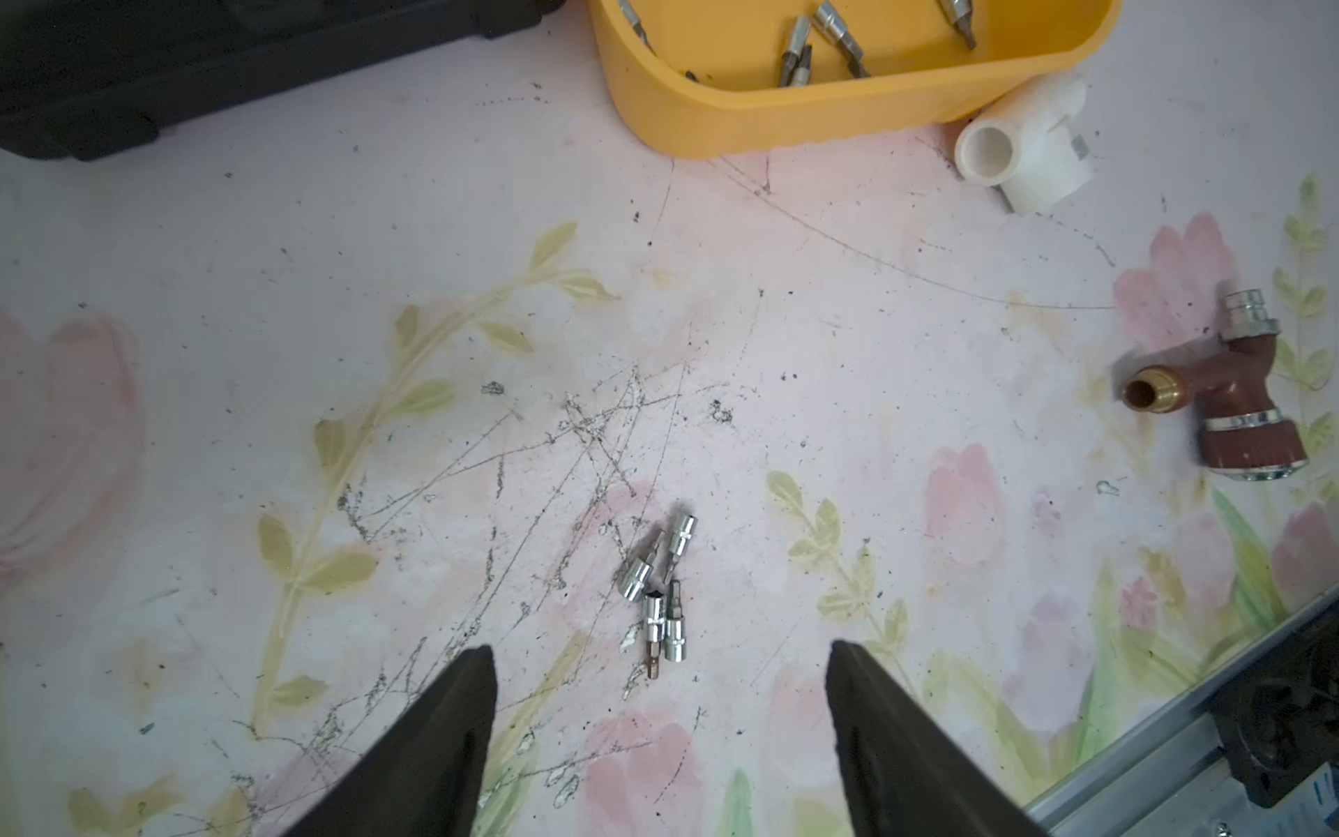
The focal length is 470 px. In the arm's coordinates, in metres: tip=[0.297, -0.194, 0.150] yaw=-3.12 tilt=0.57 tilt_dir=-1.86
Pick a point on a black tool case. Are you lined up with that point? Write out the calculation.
Black tool case: at (109, 68)
Where the gripper would land: (609, 540)
Error right in the picture: about -0.170 m
Error up in the picture: about 0.162 m
Picture right, in the arm's axes = (cos(yaw), sin(yaw)) = (cos(-3.12), sin(-3.12)) = (-1.000, -0.022)
Picture up, in the arm's axes = (-sin(yaw), cos(yaw)) = (0.022, -1.000)
Move = error right * picture right + error up * picture up = -0.170 * (-1.000, -0.022) + 0.162 * (0.022, -1.000) = (0.174, -0.158) m
New position = tip + move = (0.297, -0.194) + (0.174, -0.158) = (0.471, -0.352) m
Length of the move = sqrt(0.174^2 + (-0.158)^2) = 0.235 m
Lined up (within 0.02 m)? 0.235 >= 0.02, so no
